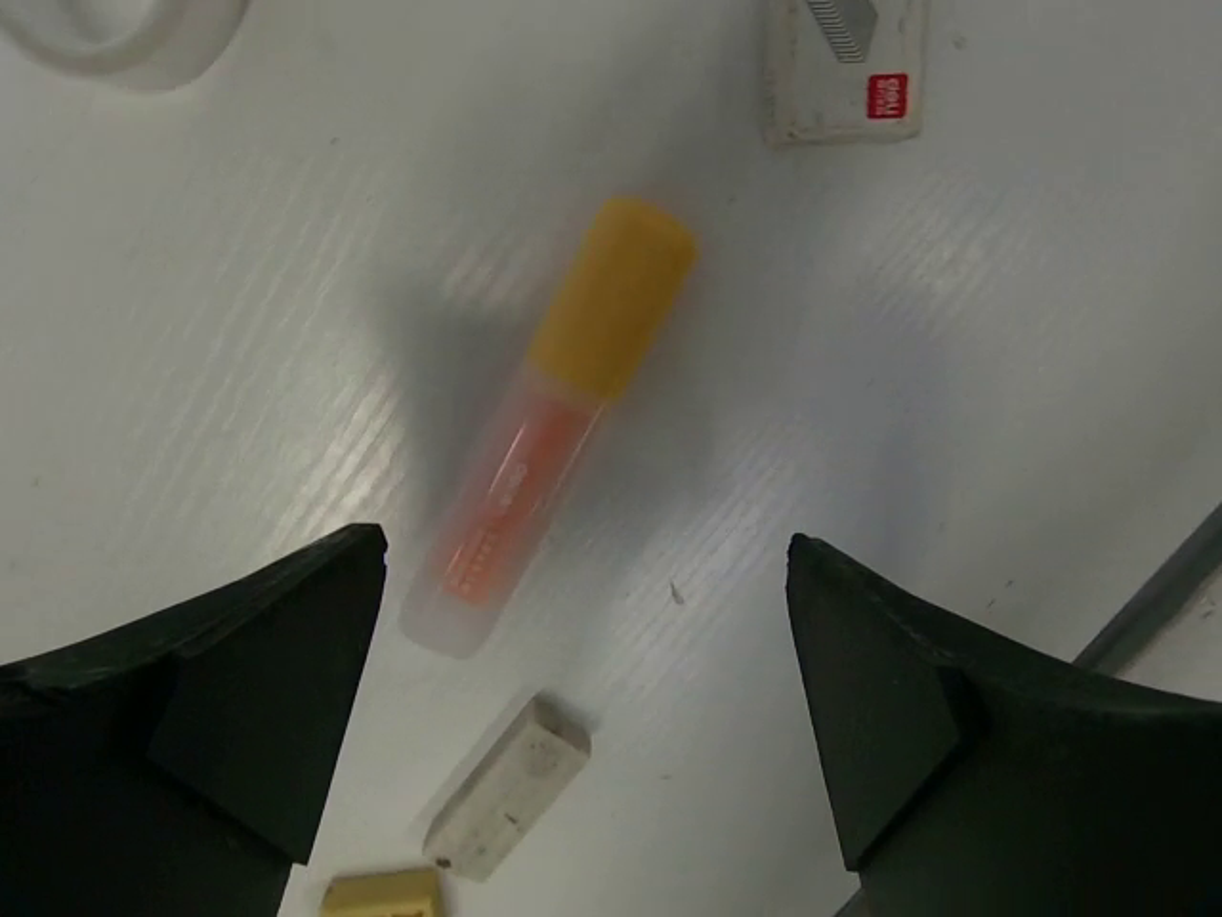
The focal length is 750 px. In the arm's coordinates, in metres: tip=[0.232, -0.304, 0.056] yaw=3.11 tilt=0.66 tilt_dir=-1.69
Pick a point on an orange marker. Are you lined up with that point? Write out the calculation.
Orange marker: at (556, 426)
Where the gripper would land if lowered vertically: (576, 494)
Gap right in the image ≈ -0.005 m
Gap up in the image ≈ 0.019 m
Image right, in the arm's axes = (cos(yaw), sin(yaw)) = (cos(3.11), sin(3.11)) = (-1.000, 0.032)
Image up, in the arm's axes = (-sin(yaw), cos(yaw)) = (-0.032, -1.000)
Move = gap right × image right + gap up × image up = -0.005 × (-1.000, 0.032) + 0.019 × (-0.032, -1.000) = (0.004, -0.019) m
Target = tip + move = (0.232, -0.304) + (0.004, -0.019) = (0.236, -0.323) m
Distance to move = √(0.004² + (-0.019)²) = 0.019 m
Lined up (within 0.02 m)? 0.019 < 0.02, so yes
